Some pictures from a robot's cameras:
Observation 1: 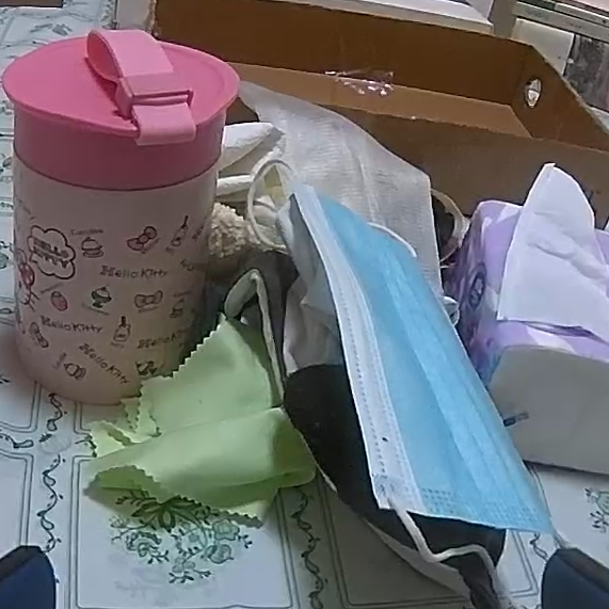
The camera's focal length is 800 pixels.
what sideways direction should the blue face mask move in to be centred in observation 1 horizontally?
left

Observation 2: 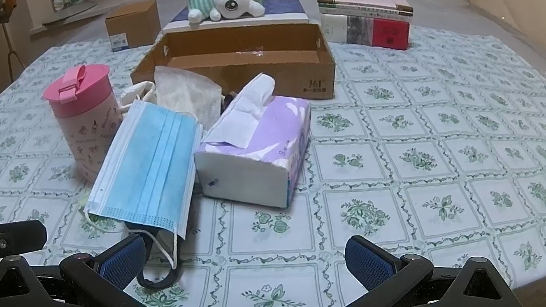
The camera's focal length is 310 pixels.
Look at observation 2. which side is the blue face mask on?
left

